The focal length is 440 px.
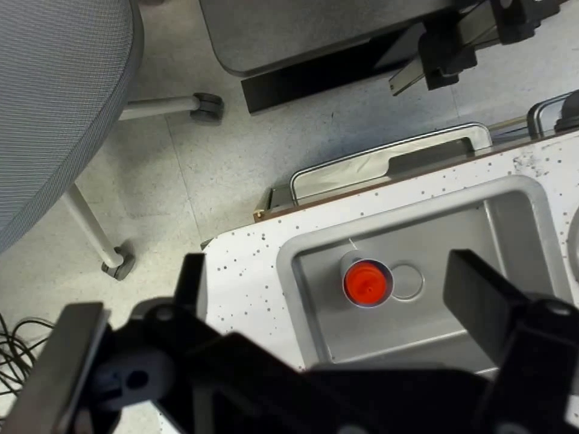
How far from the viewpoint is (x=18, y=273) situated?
3.301 ft

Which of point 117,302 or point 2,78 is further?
point 117,302

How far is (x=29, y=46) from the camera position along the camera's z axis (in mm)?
477

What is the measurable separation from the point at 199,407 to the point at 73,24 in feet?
1.680

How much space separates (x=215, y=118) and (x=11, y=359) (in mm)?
766

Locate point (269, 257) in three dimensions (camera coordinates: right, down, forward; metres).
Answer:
(-0.020, 0.040, 0.431)

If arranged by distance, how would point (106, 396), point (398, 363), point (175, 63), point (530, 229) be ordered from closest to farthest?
1. point (106, 396)
2. point (530, 229)
3. point (398, 363)
4. point (175, 63)

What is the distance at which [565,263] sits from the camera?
42.2 cm

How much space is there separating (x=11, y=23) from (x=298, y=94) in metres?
0.583

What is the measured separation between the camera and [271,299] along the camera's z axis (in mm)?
436

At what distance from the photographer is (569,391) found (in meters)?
0.085

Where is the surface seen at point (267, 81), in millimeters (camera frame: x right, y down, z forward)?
(-48, -291, 946)

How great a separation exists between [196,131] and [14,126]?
0.495 m

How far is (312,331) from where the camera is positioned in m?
0.453

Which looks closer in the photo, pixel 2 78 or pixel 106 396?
pixel 106 396

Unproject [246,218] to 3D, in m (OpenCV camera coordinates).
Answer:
(-0.096, 0.003, 0.989)

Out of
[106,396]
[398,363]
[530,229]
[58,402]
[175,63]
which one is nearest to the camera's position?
[58,402]

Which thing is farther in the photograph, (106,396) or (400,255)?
(400,255)

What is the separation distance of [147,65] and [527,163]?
31.70 inches

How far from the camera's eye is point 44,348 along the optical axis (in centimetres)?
9.3

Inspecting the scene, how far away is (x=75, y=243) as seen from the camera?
3.270 feet

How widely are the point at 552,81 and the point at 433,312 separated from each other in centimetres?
71.5

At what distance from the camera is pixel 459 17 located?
0.289 m
